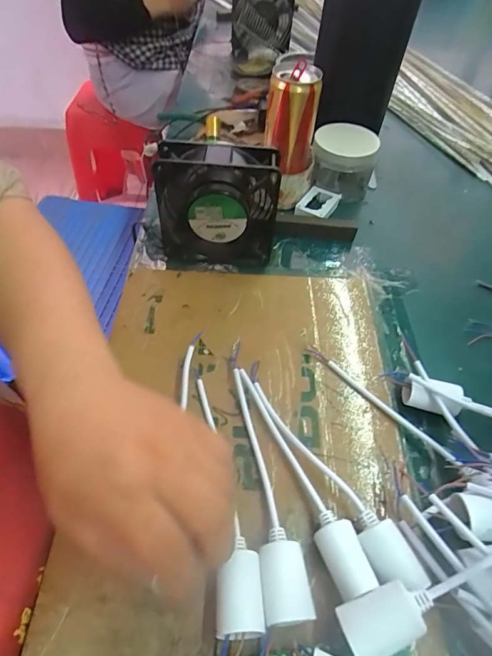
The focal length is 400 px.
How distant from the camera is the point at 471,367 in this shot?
381 mm

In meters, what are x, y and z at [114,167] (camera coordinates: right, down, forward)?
(-0.475, -0.579, 1.442)

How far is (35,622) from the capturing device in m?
0.253

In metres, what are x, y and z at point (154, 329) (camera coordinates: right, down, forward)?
(-0.089, 0.002, 0.392)

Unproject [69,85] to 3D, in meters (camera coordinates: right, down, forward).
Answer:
(-0.672, -0.921, 1.520)

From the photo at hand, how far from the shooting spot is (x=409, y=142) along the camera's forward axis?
65.9 cm

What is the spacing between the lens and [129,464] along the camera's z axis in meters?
0.199

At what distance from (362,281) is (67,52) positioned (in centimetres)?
157.6

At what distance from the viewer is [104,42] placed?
3.334 feet

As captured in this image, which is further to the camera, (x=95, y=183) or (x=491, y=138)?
(x=95, y=183)

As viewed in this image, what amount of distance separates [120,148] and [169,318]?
3.880ft

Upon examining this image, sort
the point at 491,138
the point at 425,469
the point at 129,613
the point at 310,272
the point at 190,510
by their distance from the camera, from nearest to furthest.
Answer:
the point at 190,510 < the point at 129,613 < the point at 425,469 < the point at 310,272 < the point at 491,138

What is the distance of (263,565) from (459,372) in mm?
254

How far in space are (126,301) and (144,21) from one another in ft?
3.171

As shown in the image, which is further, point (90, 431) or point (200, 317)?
point (200, 317)

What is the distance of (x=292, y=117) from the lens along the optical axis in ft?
1.499

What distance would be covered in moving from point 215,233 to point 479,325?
28.8cm

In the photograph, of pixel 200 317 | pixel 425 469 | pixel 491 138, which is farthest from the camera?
pixel 491 138

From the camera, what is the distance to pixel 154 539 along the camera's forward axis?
0.645 ft

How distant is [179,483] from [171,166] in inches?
11.04

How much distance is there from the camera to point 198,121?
60.0 centimetres

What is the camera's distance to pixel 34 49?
1486 millimetres

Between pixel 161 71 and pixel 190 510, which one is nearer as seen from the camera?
pixel 190 510
